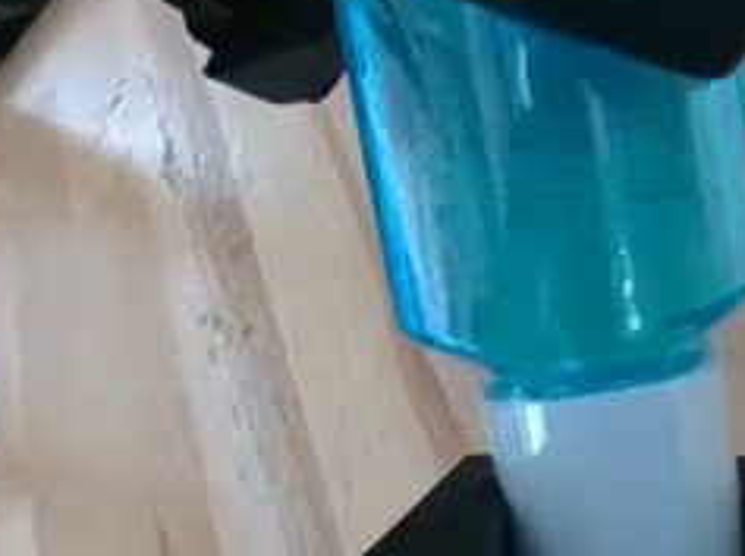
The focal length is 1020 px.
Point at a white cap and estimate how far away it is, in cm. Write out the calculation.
Pixel: (617, 475)
Edge pixels: (512, 513), (735, 472)
Span in the image = sqrt((735 - 512)^2 + (513 - 472)^2) = 227 px
Actual span: about 2.0 cm
Depth = focal length * actual span / span in the image = 1020 * 2.0 / 227 = 9.0 cm
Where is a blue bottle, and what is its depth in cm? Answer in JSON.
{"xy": [561, 161], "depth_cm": 8.2}
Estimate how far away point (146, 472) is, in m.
0.343
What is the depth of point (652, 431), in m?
0.086
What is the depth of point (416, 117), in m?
0.085
